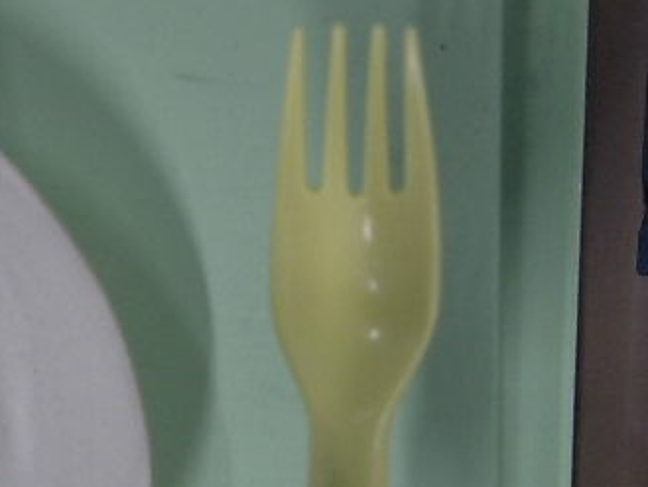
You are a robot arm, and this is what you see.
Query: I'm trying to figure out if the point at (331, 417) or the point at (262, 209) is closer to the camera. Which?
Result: the point at (331, 417)
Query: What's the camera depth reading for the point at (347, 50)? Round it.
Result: 20cm
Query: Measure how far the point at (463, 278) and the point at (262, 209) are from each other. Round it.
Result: 5cm
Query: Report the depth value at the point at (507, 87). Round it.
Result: 21cm
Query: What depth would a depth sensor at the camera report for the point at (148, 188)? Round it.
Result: 21cm
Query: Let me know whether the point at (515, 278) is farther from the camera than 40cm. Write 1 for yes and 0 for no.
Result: 0
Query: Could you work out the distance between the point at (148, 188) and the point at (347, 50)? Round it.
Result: 5cm
